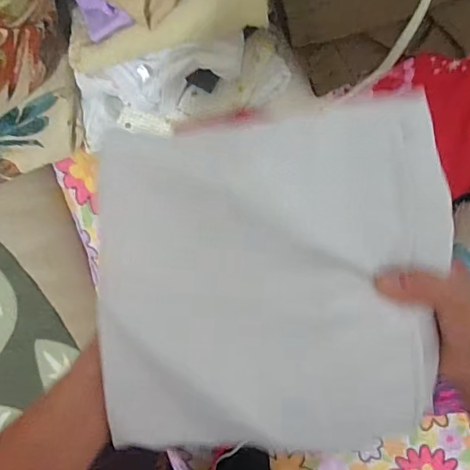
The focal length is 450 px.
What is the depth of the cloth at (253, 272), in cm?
29.4
